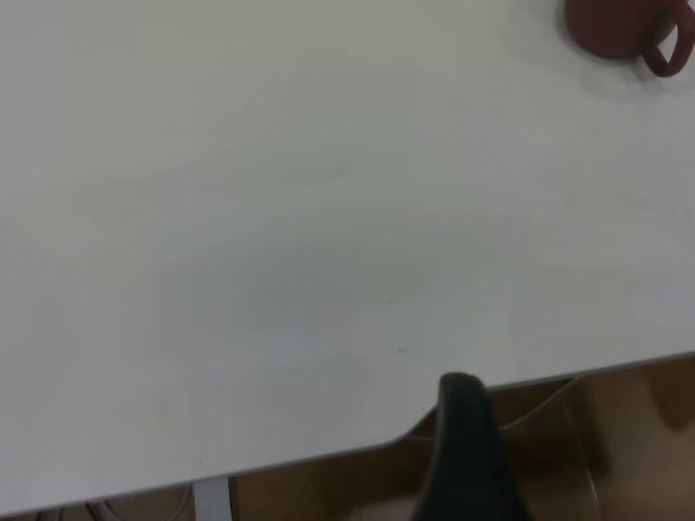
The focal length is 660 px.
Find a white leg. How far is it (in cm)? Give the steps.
Pixel: (213, 499)
Endpoints: (194, 501), (229, 498)
Size in the image = √((229 - 194)² + (501 - 498)²) = 35 px
Actual size ≈ 7.0 cm
Depth = focal length · actual size / size in the image = 660 · 7.0 / 35 = 132.0 cm
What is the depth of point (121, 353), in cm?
48.8
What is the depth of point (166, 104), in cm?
56.4
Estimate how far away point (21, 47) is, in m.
0.59
